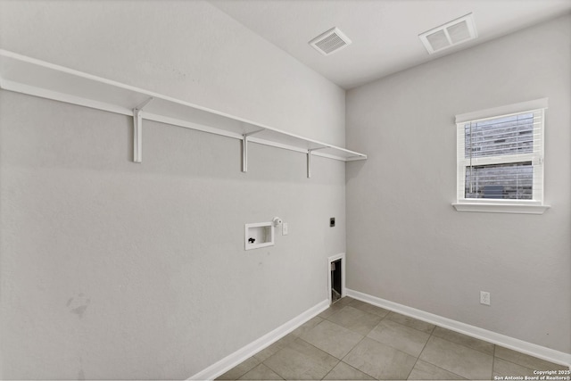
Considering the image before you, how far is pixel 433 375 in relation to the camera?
75.4 inches

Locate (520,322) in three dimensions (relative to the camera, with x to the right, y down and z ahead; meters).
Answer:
(2.14, 1.20, 2.20)

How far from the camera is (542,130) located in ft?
6.90

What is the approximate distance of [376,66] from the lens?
2.83 m

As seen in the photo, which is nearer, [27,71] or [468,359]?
[27,71]

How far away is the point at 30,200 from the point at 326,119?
281 cm

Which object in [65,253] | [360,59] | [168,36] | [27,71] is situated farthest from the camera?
[360,59]

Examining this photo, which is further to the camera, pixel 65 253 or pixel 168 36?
pixel 168 36

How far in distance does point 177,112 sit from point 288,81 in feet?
4.61

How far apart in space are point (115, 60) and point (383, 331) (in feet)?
10.6

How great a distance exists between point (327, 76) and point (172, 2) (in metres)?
1.91

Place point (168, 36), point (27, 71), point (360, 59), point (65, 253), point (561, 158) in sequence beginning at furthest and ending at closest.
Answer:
point (360, 59), point (561, 158), point (168, 36), point (65, 253), point (27, 71)

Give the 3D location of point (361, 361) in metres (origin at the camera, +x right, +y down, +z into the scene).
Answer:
(0.65, 1.47, 2.07)

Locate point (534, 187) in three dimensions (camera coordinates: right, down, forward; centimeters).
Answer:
(222, -2, 215)

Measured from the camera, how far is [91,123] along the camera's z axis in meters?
1.36

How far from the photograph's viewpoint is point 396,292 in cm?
297

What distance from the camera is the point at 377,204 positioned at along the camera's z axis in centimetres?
312

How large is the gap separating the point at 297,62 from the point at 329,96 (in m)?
0.69

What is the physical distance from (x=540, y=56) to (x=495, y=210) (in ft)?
4.55

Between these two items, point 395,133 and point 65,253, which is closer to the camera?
point 65,253

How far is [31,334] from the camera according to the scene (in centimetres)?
119

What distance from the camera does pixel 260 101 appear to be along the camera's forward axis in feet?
7.48

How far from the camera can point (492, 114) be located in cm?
233
